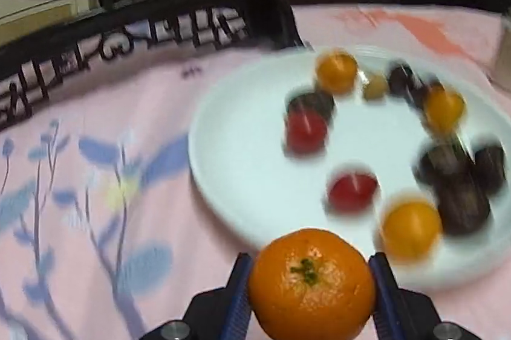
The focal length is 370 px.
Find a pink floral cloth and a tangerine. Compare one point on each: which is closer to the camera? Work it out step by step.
Pink floral cloth: at (38, 243), depth ~ 20.6 cm
Tangerine: at (311, 290), depth ~ 9.8 cm
Comparison: 9.8 < 20.6
Closer to the camera: tangerine
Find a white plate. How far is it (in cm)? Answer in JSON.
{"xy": [244, 122], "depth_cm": 29.1}
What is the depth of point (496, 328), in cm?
18.3
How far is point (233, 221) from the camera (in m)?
0.191
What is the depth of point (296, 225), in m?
0.228
